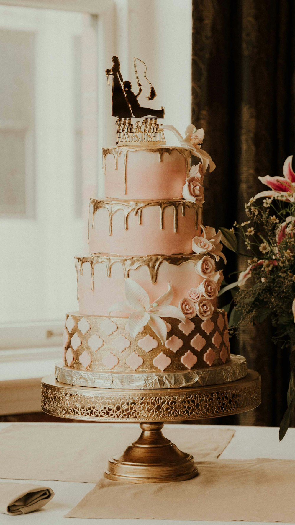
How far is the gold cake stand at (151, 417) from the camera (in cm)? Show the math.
Edge pixels: (41, 407), (260, 400)
Physical size: about 37.8 cm
Size in the image = sqrt((260 - 41)^2 + (407 - 400)^2) = 219 px
Focal length: about 1670 px
Depth = focal length * physical size / size in the image = 1670 * 37.8 / 219 = 288.2 cm
